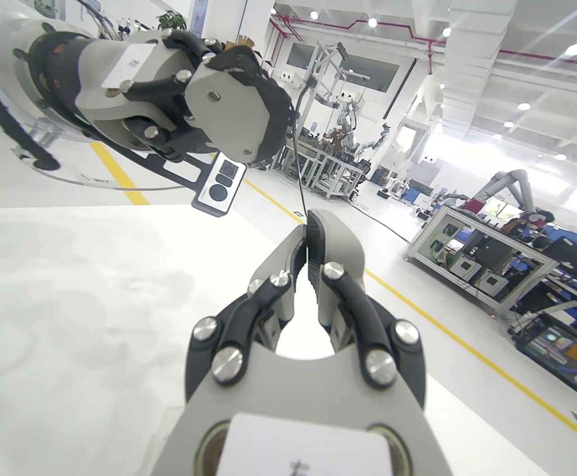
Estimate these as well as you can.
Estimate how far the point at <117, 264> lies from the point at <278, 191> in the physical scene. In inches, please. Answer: 117.0
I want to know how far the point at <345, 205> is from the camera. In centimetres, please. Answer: 417.2
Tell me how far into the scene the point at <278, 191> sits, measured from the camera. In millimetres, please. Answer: 3200
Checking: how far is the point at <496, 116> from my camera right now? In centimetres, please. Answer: 512.0
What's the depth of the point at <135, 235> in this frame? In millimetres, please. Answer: 345
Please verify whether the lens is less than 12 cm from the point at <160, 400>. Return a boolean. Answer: false
